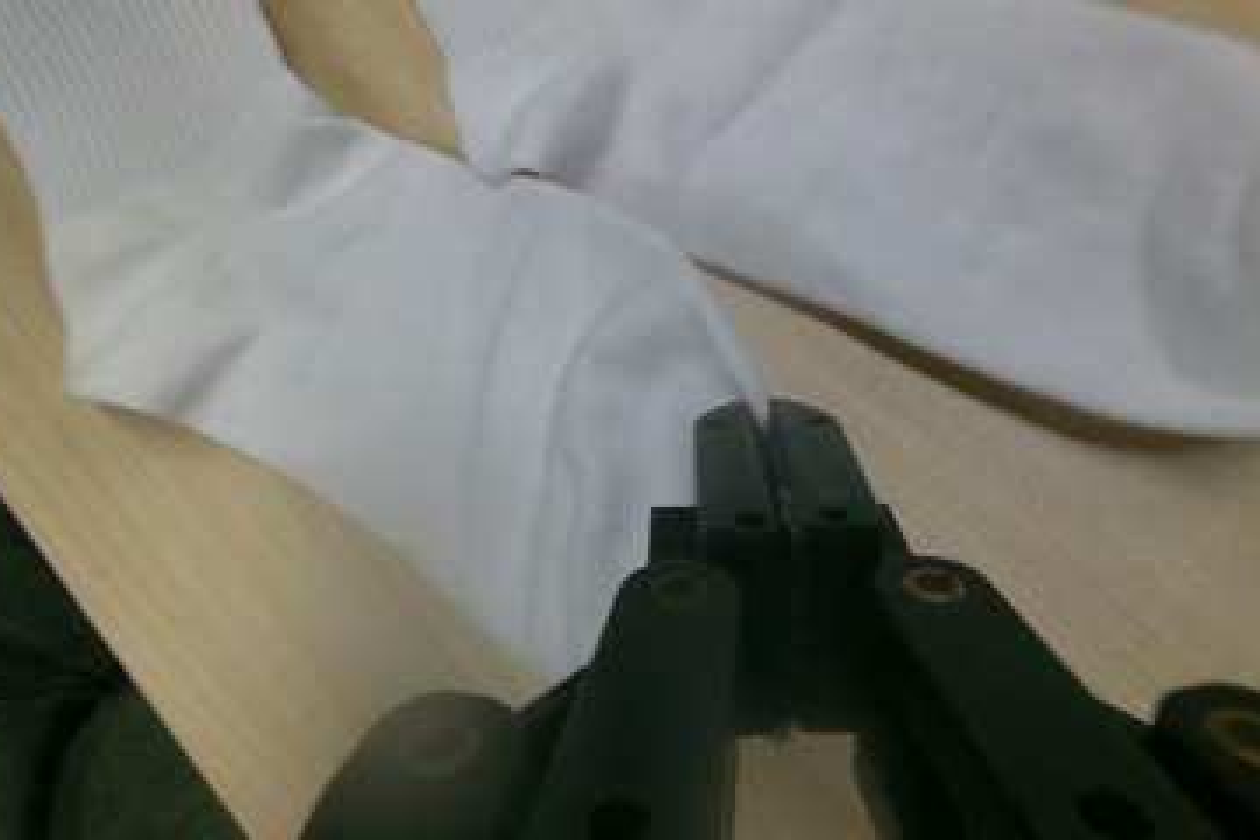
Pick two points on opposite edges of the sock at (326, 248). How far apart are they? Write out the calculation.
Physical size ≈ 8.1 cm
Opposite edges: (213, 438), (393, 138)
Size in pixels = √((393 - 213)² + (438 - 138)²) = 350 px
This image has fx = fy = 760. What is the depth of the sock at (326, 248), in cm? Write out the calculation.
Distance from the camera = focal length · physical size / size in pixels = 760 · 8.1 / 350 = 17.6 cm
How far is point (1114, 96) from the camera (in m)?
0.16
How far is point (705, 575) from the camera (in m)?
0.07
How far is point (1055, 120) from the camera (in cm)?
15.7
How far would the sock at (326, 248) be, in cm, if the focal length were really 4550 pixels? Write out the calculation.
Distance from the camera = focal length · physical size / size in pixels = 4550 · 8.1 / 350 = 105.3 cm
